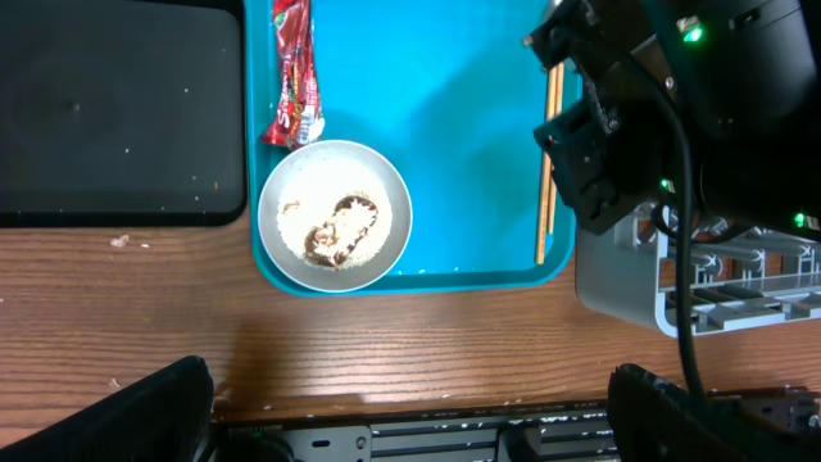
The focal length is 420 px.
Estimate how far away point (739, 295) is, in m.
0.417
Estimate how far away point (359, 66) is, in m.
0.363
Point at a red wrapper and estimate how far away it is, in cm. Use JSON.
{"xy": [295, 130], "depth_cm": 31.6}
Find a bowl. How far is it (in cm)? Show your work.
Pixel: (326, 153)
Endpoints: (258, 216), (412, 216)
Size in pixels = 412 - 258 = 154 px
True size ≈ 12.4 cm
Depth = focal length * true size / size in pixels = 420 * 12.4 / 154 = 33.8 cm
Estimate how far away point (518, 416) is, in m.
0.415
